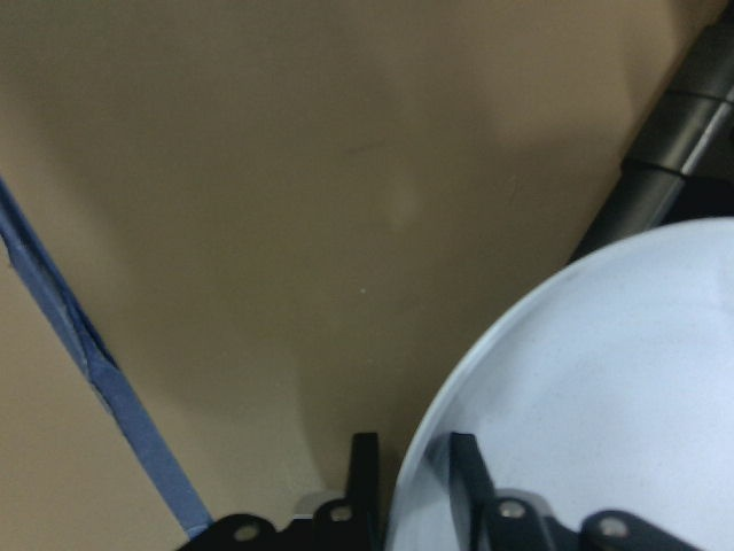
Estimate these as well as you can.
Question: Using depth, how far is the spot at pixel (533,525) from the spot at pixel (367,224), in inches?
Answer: Approximately 3.6 inches.

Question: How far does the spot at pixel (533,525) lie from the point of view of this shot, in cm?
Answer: Roughly 10.8 centimetres from the viewpoint.

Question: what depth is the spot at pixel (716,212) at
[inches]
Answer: It's about 6.2 inches away.

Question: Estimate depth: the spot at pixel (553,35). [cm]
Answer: About 15.5 centimetres from the camera.

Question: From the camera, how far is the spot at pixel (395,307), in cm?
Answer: Approximately 16.8 centimetres.

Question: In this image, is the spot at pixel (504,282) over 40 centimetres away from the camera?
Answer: No

